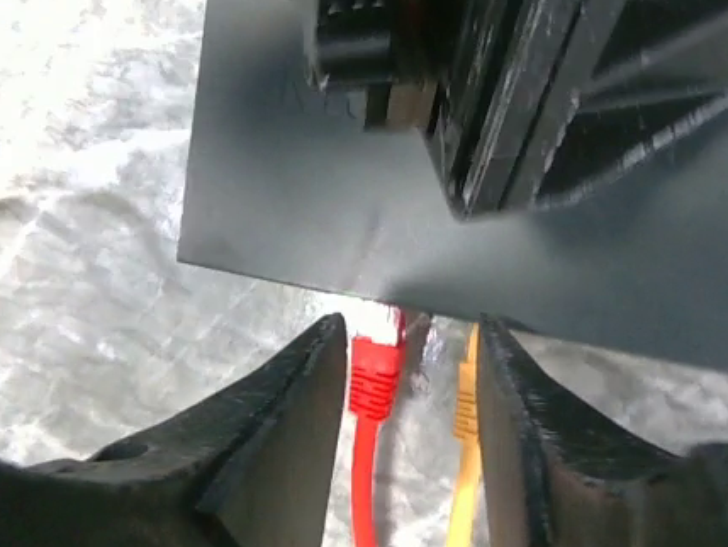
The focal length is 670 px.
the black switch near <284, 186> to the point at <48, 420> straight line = 13.1 cm
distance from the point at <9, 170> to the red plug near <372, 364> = 14.4 cm
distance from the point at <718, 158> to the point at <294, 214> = 10.1 cm
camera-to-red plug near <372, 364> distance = 17.8 cm
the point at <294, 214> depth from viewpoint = 17.2 cm
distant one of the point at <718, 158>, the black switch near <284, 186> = The black switch near <284, 186>
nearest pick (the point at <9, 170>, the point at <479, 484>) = The point at <479, 484>
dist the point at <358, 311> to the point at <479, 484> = 5.9 cm
